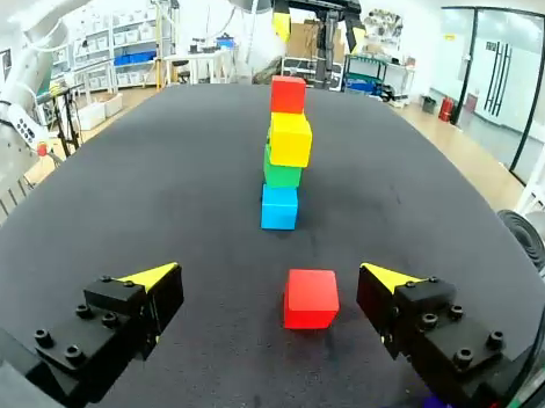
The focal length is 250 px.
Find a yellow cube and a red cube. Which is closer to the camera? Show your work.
Yellow cube: pixel (290, 131), depth ≈ 18.3 cm
Red cube: pixel (311, 293), depth ≈ 13.4 cm
Compare the depths: 13.4 < 18.3
Closer: red cube
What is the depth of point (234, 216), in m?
0.230
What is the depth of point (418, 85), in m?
4.152
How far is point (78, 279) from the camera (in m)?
0.139
